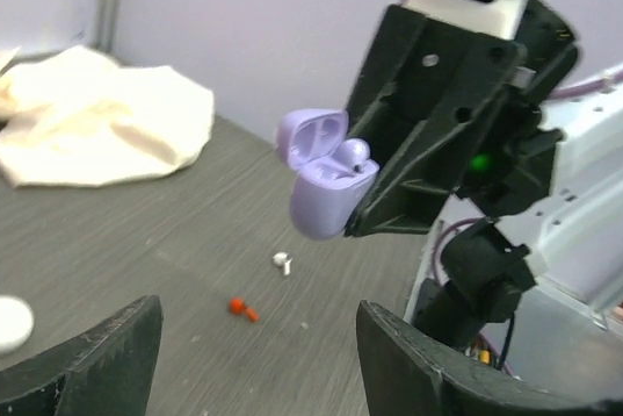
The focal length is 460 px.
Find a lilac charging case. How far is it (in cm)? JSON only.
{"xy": [334, 166], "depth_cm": 17.9}
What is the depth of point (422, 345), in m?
0.101
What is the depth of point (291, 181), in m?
0.722
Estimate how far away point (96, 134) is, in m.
0.555
